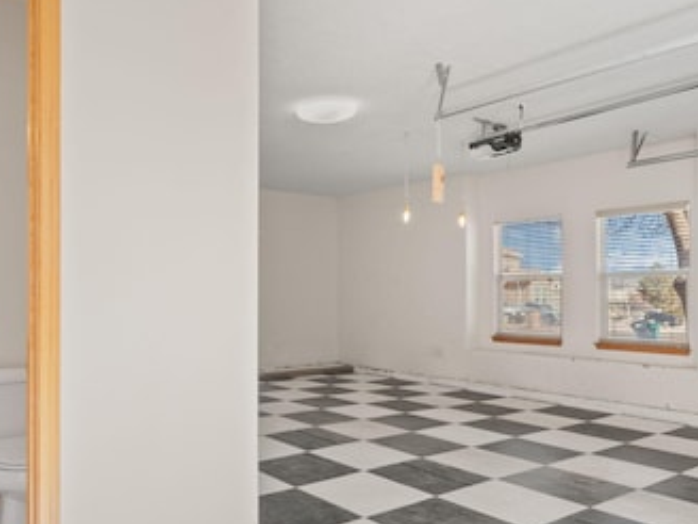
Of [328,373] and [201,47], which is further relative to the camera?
[328,373]

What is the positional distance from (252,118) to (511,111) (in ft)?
10.6

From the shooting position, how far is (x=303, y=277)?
801cm

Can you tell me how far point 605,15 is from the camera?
3.33 meters

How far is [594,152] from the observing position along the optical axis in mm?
6264

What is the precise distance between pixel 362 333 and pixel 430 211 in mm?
1859

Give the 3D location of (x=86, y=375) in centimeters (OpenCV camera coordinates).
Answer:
(-74, 32, 156)

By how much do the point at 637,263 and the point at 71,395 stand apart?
5.67 m

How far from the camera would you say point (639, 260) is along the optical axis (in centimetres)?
610

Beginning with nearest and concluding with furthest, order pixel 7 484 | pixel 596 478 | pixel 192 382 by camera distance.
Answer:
pixel 192 382, pixel 7 484, pixel 596 478

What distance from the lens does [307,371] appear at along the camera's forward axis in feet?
25.7

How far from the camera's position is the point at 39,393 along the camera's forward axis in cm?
147

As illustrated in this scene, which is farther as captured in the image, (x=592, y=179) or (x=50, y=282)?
(x=592, y=179)

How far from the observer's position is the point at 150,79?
173 centimetres

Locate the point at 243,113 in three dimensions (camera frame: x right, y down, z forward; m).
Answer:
(-0.36, -0.49, 1.97)

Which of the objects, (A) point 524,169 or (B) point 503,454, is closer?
(B) point 503,454

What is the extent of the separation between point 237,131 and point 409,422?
3784mm

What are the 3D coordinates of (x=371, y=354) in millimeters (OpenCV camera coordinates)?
(226, 1240, 8056)

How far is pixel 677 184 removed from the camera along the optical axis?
588 centimetres

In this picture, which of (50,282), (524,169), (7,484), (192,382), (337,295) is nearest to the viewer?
(50,282)

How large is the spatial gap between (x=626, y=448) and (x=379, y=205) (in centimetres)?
422

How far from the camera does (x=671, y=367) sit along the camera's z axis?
19.0 feet

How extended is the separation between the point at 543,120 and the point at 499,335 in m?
2.70
